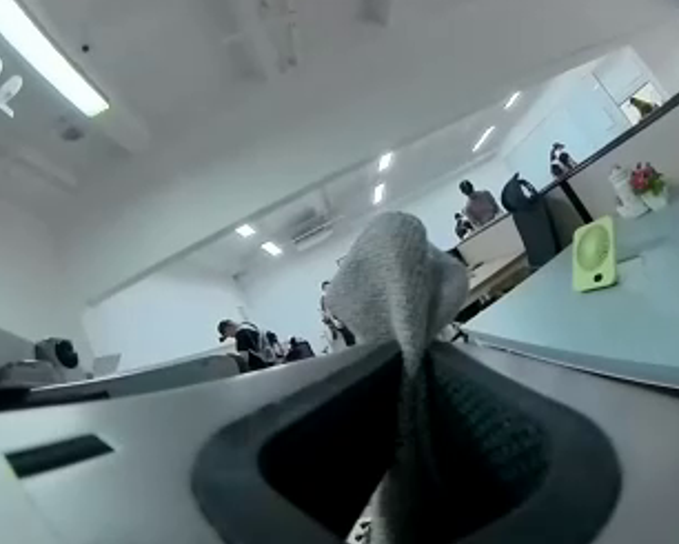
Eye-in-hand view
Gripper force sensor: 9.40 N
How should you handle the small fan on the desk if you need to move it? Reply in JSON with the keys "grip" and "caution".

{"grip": "hold it gently by the sides of its body", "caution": "avoid squeezing the round grille or knocking it over"}

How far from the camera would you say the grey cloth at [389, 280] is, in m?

About 0.11 m.

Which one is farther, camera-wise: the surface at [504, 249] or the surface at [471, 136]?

The surface at [471, 136].

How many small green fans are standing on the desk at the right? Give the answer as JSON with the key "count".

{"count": 1}

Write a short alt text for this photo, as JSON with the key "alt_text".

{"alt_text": "Tilted wrist-camera view of a grey fabric item held up in a bright white room, with desks and people in the background"}

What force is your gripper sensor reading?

9.40 N

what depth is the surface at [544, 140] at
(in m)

About 4.56 m.

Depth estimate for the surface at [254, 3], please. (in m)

About 2.04 m.

